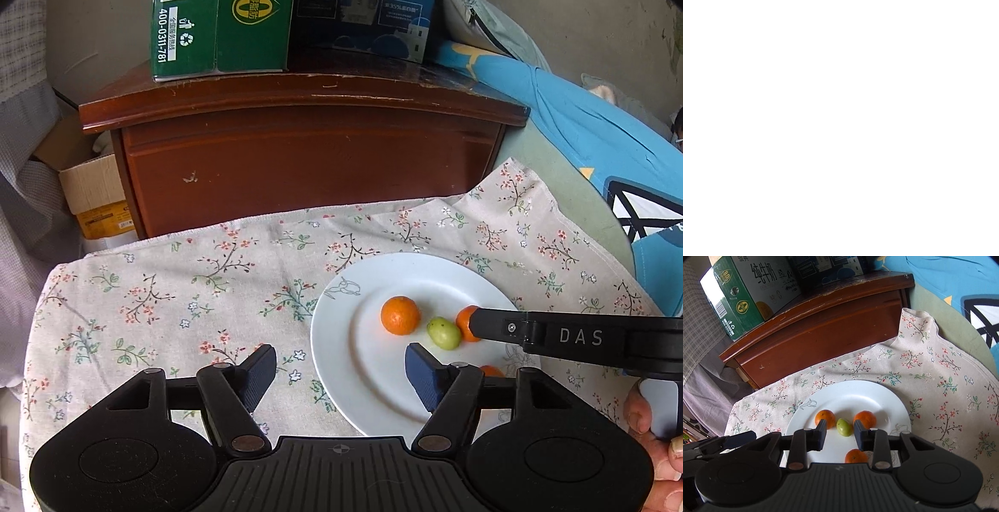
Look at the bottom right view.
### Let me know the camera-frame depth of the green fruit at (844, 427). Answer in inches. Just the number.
8.2

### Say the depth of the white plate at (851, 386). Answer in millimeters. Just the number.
273

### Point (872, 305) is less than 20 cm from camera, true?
no

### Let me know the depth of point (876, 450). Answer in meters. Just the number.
0.070

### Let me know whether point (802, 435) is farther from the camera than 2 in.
yes

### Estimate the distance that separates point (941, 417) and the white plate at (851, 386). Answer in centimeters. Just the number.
16.9

